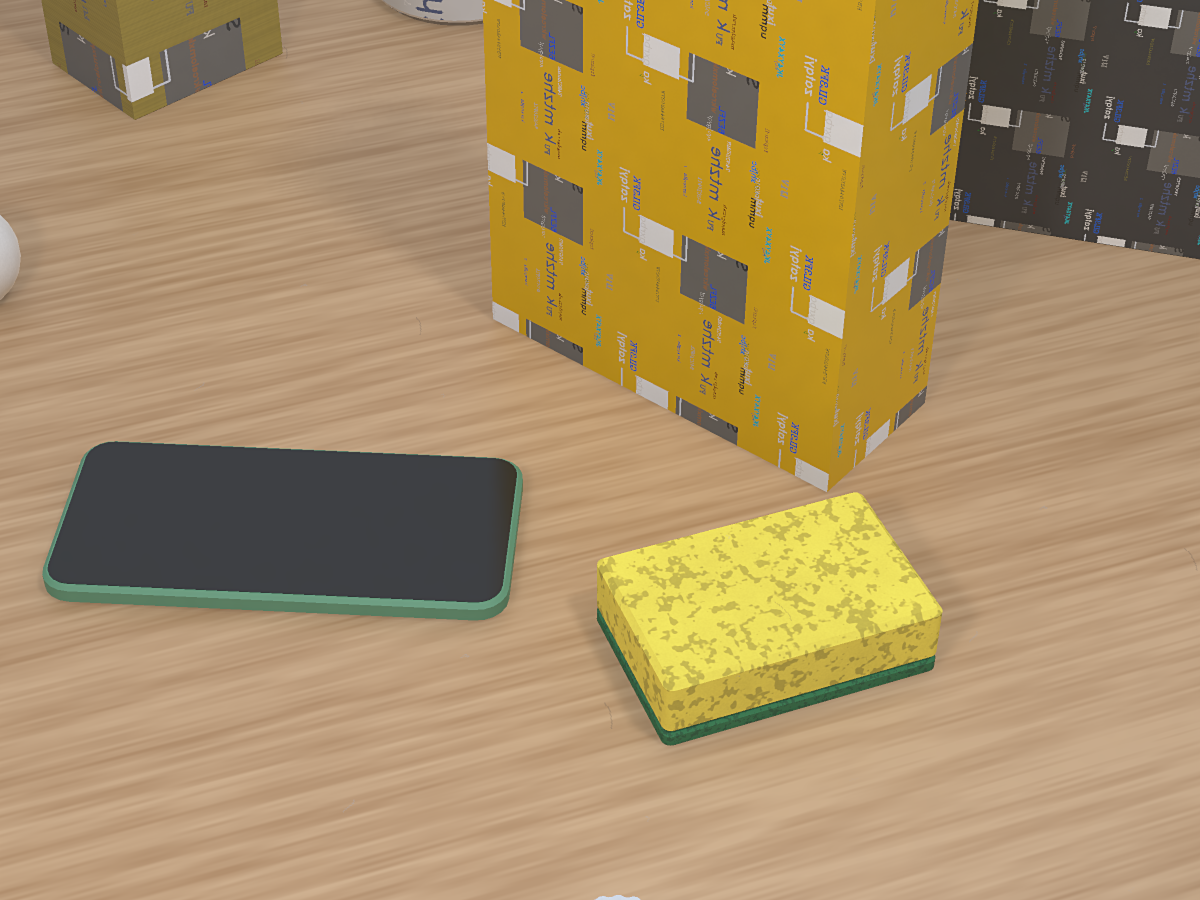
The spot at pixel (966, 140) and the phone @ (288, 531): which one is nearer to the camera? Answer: the phone @ (288, 531)
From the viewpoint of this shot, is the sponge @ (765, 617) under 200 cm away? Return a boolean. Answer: true
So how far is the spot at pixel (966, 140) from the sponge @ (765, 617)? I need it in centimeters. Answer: ~27.4 cm
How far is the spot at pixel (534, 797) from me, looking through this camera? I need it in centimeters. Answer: ~68.8 cm
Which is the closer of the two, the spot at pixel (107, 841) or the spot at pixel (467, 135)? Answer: the spot at pixel (107, 841)
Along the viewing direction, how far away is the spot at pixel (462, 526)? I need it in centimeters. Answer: ~76.8 cm
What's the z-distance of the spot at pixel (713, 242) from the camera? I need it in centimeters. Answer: ~76.3 cm
